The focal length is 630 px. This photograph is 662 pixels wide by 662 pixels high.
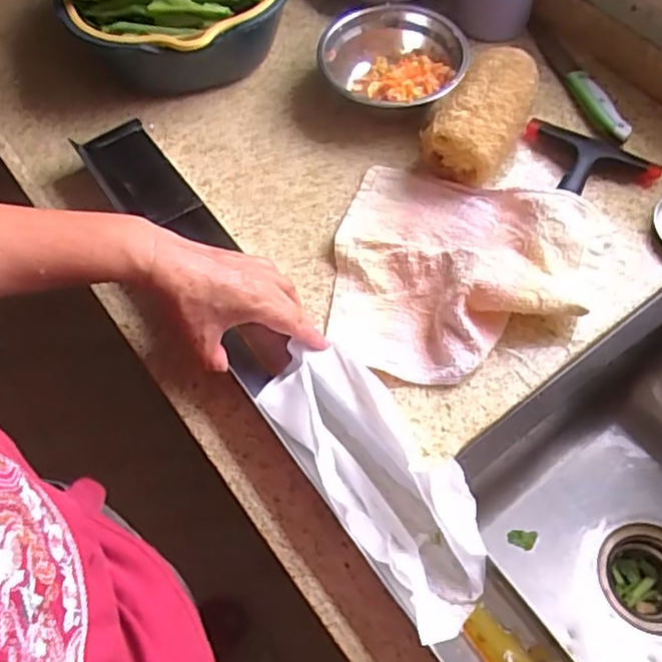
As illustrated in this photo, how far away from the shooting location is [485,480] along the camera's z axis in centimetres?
66.7

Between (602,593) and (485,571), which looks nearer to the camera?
(485,571)

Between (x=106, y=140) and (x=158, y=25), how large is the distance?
12.2 cm

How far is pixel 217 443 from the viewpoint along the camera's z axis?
0.50 metres

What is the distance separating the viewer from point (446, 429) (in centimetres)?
50.5

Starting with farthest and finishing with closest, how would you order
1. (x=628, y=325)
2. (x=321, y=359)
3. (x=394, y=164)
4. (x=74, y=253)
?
(x=394, y=164), (x=628, y=325), (x=321, y=359), (x=74, y=253)

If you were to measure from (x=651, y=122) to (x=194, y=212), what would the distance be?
1.572 feet

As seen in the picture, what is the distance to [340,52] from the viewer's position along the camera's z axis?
0.68 m

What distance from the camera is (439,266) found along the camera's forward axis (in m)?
0.55

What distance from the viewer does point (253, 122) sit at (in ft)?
2.21

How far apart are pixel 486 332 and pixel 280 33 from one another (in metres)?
0.46

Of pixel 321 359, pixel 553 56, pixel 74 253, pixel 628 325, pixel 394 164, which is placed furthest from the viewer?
pixel 553 56

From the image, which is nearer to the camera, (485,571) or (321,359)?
(485,571)

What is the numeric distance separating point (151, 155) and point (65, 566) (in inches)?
18.58

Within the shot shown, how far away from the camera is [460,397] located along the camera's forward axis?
516 millimetres

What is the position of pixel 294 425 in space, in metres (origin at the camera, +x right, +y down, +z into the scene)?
(-0.027, 0.071, 0.475)

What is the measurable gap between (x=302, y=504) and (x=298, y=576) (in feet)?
0.17

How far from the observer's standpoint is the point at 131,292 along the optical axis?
0.57m

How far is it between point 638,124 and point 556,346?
0.29 meters

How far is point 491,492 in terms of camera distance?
0.67m

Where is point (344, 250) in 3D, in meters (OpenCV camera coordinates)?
(0.012, -0.073, 0.578)

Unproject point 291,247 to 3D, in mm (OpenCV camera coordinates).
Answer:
(-37, -78, 595)
